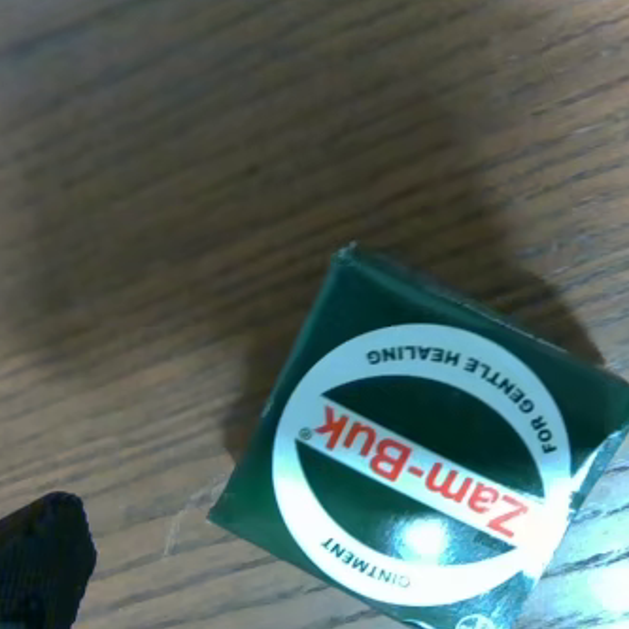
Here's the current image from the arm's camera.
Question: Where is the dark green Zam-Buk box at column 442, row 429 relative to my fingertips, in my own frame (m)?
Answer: Roughly 0.015 m to the right, 0.002 m up and 0.021 m forward.

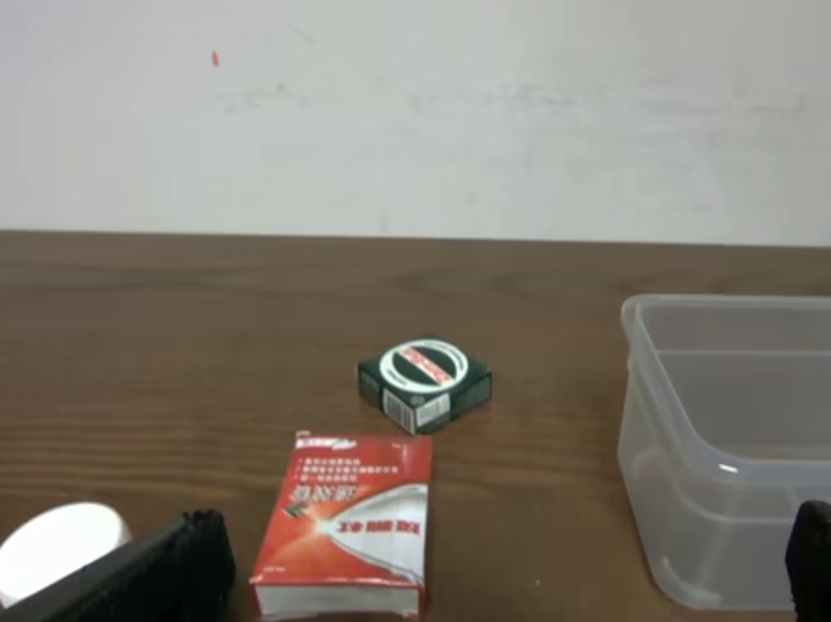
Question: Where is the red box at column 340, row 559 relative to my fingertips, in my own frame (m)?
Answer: Roughly 0.066 m to the left, 0.125 m down and 0.109 m forward.

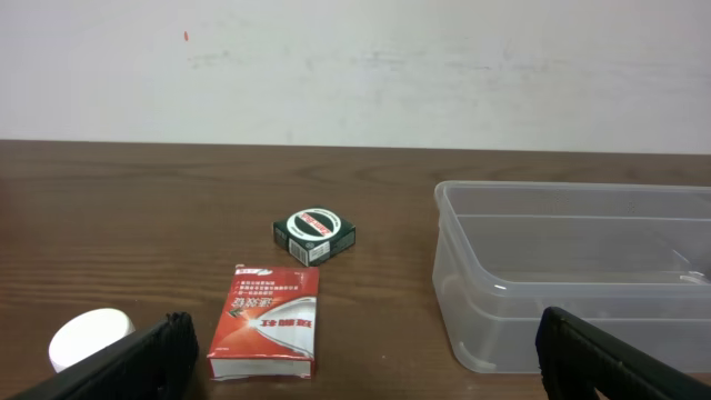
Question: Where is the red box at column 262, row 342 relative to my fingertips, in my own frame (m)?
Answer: Roughly 0.066 m to the left, 0.125 m down and 0.109 m forward.

